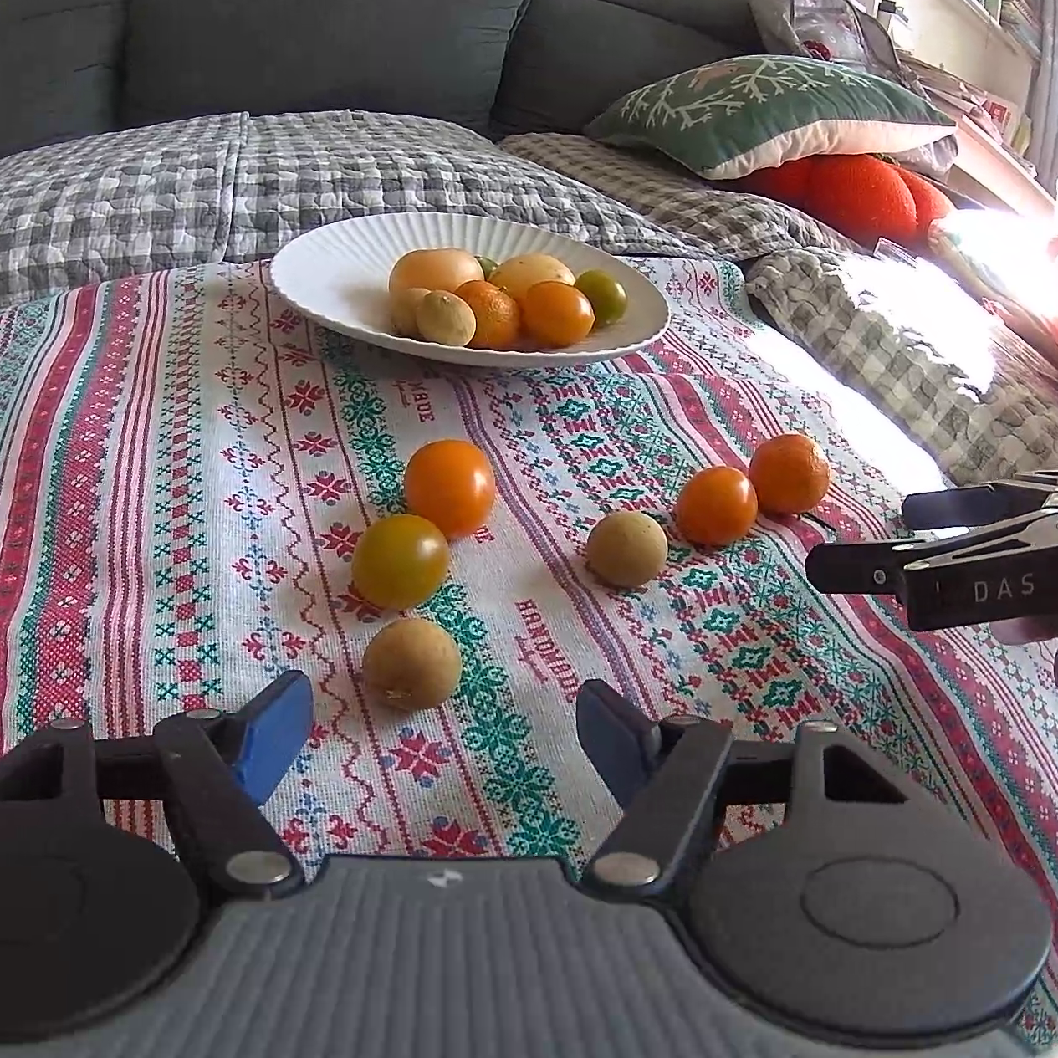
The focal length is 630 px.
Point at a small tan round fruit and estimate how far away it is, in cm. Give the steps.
Position in the image: (413, 659)
Endpoints: (366, 649), (459, 680)
Size in the image = √((459 − 366)² + (680 − 649)²) = 98 px
Physical size ≈ 2.6 cm
Depth = focal length × physical size / size in the image = 630 × 2.6 / 98 = 16.7 cm
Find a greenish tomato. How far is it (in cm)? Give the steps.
Position in the image: (400, 561)
Endpoints: (364, 597), (435, 526)
Size in the image = √((435 − 364)² + (597 − 526)²) = 100 px
Physical size ≈ 3.0 cm
Depth = focal length × physical size / size in the image = 630 × 3.0 / 100 = 18.9 cm
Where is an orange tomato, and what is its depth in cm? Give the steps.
Position in the image: (451, 482)
Endpoints: (412, 456), (489, 513)
Size in the image = √((489 − 412)² + (513 − 456)²) = 96 px
Physical size ≈ 3.3 cm
Depth = focal length × physical size / size in the image = 630 × 3.3 / 96 = 21.7 cm
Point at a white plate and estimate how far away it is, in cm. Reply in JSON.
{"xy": [334, 270], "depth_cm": 32.5}
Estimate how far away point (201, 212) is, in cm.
36.1
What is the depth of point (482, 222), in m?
0.38
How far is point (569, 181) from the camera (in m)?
0.47
